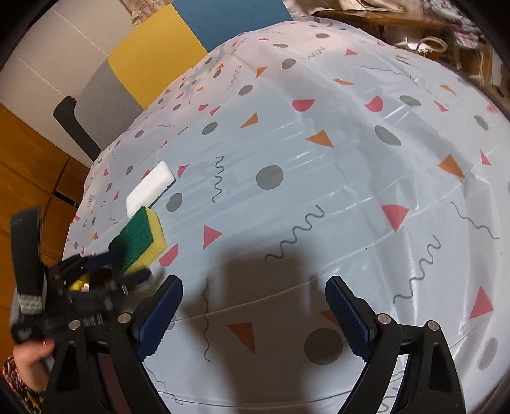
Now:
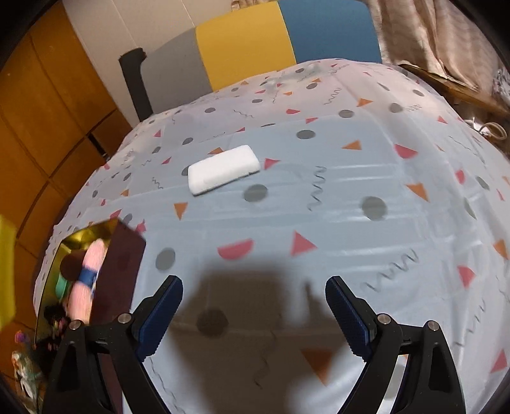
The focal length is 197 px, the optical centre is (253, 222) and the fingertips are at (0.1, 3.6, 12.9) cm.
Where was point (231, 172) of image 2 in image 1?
[153, 192]
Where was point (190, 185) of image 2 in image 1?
[128, 215]
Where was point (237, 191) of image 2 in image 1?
[163, 206]
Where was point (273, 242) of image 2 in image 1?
[191, 241]
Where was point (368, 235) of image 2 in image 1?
[268, 206]
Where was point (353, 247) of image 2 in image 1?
[253, 223]
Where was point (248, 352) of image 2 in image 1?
[193, 335]
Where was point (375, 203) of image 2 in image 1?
[271, 171]
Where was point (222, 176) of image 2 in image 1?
[147, 198]
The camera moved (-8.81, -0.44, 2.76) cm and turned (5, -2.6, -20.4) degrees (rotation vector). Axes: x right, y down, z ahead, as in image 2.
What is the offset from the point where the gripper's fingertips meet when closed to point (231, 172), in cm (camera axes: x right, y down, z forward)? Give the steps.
Match in image 1: (153, 192)
Lens distortion: too large to triangulate
Estimated depth ≈ 24.8 cm
Right of the camera ≈ -2.9 cm
Down from the camera ≈ -6.5 cm
Offset = (right, down, depth) − fingertips = (-2.9, -6.5, 24.8) − (0.1, 3.6, 12.9) = (-3.0, -10.1, 11.9) cm
Between the fingers? no
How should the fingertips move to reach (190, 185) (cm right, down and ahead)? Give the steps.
Match in image 1: (128, 215)
Lens distortion: too large to triangulate
Estimated depth ≈ 24.7 cm
Right of the camera ≈ -8.3 cm
Down from the camera ≈ -4.9 cm
Offset = (right, down, depth) − fingertips = (-8.3, -4.9, 24.7) − (0.1, 3.6, 12.9) = (-8.4, -8.5, 11.8) cm
Between the fingers? no
